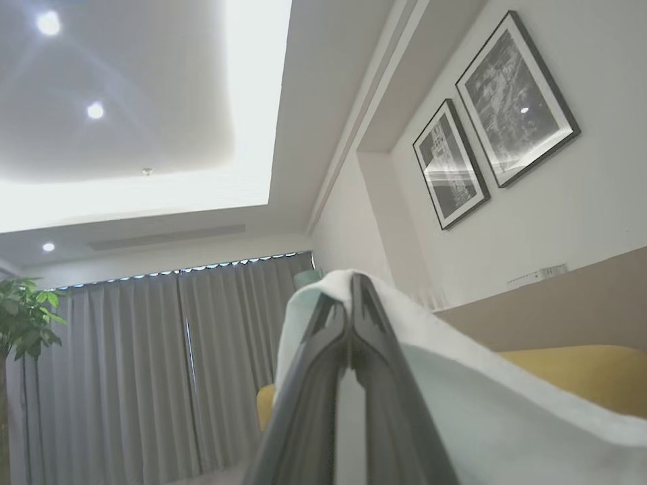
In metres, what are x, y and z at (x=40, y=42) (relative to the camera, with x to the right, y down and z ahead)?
(-1.334, -0.945, 1.599)

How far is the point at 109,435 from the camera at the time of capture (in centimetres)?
308.8

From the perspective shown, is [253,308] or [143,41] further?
[253,308]

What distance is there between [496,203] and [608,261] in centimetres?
74.1

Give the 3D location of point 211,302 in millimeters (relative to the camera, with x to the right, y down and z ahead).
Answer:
(-1228, 662, 3701)

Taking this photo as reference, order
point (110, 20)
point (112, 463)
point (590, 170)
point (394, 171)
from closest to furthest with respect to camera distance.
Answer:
point (590, 170) < point (110, 20) < point (394, 171) < point (112, 463)

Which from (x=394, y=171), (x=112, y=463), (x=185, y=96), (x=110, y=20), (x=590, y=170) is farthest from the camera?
(x=112, y=463)

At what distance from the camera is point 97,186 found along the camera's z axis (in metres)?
2.643

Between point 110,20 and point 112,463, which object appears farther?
point 112,463

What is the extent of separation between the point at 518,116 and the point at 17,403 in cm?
436.0

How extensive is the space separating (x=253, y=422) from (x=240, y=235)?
2021 millimetres

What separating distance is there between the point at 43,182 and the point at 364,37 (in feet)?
8.002

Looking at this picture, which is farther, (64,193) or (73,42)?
(64,193)

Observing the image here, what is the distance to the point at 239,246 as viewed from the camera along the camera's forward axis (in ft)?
12.943

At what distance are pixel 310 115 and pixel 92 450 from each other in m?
3.557

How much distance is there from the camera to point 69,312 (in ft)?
11.156

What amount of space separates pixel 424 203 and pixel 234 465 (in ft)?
9.932

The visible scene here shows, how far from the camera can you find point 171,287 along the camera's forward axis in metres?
3.675

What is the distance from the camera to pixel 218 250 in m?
3.882

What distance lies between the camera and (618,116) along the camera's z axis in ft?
3.275

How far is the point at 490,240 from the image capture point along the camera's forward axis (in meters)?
1.606

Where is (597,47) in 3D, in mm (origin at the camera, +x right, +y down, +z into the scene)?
(924, -665, 1037)

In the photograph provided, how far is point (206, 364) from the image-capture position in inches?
136.77
